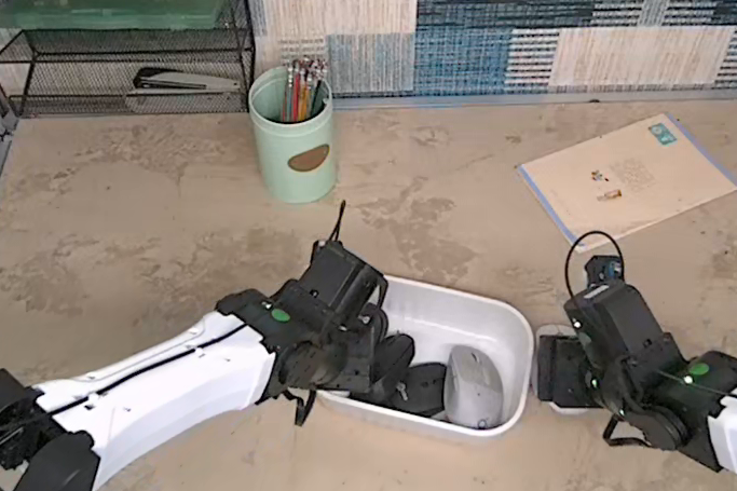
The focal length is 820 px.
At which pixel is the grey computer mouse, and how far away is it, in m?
(474, 390), 0.889 m
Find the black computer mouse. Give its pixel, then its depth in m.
(420, 391), 0.913 m
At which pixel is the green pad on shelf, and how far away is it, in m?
(30, 2), 1.007 m
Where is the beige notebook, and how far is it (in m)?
(599, 189), 1.122 m
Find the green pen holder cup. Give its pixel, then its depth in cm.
(297, 159), 104.0 cm
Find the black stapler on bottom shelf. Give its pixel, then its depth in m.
(147, 78), 1.123 m
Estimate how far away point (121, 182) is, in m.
1.150
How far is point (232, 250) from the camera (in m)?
1.062
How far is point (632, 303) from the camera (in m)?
0.682
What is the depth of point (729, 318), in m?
1.002
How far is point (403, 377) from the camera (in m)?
0.905
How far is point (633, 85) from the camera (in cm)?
126.7
